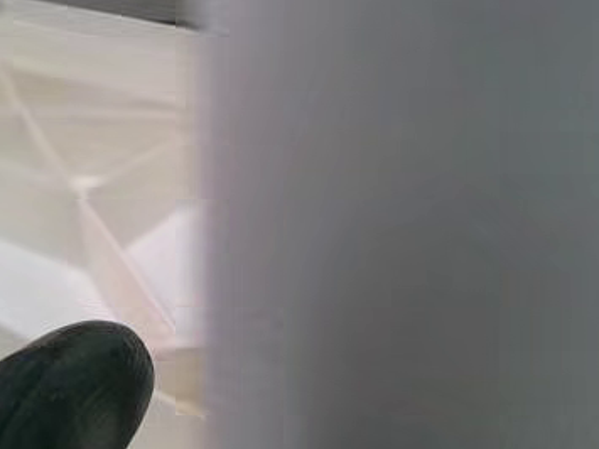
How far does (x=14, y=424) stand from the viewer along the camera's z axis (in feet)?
0.21

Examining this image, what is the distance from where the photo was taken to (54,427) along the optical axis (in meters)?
0.07

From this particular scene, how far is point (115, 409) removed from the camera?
0.266ft

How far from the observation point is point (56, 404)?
70mm

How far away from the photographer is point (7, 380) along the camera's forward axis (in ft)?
0.23
